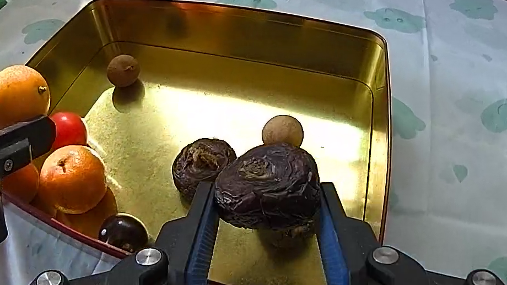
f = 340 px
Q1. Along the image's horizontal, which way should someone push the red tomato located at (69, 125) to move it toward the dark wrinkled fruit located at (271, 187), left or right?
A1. right

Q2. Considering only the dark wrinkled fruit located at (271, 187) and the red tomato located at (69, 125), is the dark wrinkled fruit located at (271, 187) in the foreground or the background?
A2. the foreground

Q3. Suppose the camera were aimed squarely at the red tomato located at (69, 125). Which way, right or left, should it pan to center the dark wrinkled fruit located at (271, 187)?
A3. right

